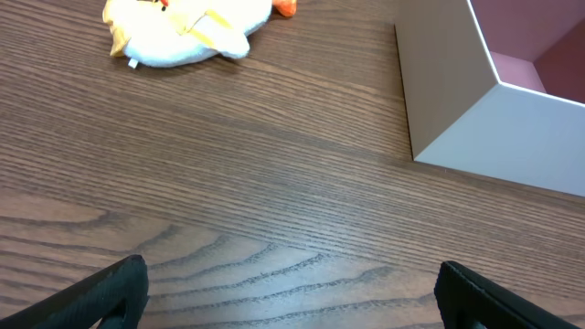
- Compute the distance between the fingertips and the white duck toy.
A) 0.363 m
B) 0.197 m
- B)
